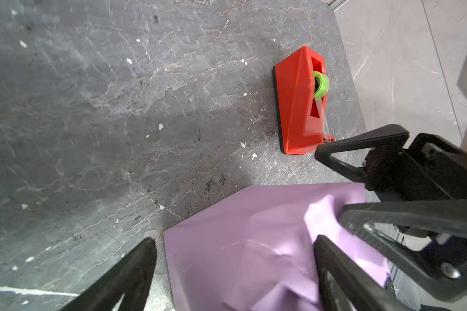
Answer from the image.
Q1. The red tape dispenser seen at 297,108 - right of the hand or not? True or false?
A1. True

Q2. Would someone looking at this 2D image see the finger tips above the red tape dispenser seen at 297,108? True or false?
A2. False

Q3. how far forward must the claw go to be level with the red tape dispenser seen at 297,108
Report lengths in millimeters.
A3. 209mm

